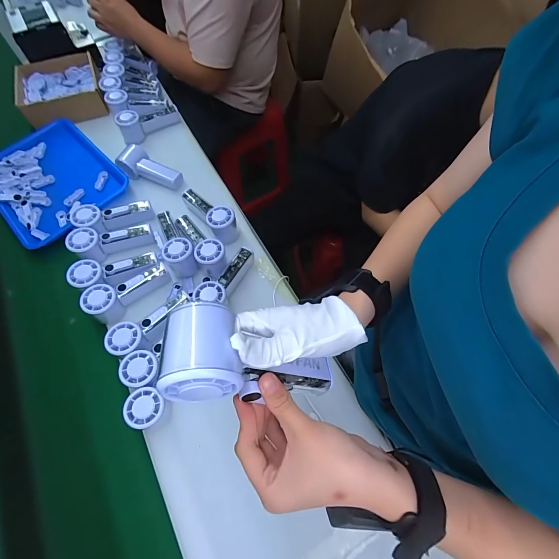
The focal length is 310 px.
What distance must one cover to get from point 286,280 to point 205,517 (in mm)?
410

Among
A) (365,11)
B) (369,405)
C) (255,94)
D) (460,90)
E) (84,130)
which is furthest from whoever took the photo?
(365,11)

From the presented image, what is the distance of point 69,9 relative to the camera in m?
1.157

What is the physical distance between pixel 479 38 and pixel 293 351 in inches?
76.95

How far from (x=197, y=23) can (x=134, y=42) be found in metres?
0.296

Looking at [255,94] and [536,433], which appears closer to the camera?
[536,433]

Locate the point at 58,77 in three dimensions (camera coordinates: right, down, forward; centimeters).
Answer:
(-63.4, -58.0, 88.1)

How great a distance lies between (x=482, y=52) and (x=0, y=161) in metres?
1.064

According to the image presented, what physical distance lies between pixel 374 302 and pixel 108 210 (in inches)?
23.32

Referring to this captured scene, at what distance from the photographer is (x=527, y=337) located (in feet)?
0.571

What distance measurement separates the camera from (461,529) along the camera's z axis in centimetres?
21.6

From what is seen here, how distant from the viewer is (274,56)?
964 millimetres

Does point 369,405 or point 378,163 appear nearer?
point 369,405

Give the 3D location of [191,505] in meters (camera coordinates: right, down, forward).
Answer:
(-0.134, 0.344, 0.467)

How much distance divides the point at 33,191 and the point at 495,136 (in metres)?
0.891

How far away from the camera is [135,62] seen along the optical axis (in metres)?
0.911

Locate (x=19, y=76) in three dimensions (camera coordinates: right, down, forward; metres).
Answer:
(-0.702, -0.547, 0.827)

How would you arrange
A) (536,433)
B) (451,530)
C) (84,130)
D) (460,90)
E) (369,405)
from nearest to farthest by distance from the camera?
1. (536,433)
2. (451,530)
3. (369,405)
4. (460,90)
5. (84,130)

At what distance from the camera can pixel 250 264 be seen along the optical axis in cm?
62.8

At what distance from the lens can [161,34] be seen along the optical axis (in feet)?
2.693

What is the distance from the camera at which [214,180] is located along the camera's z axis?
75.5 centimetres

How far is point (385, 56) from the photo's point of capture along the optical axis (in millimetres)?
1178
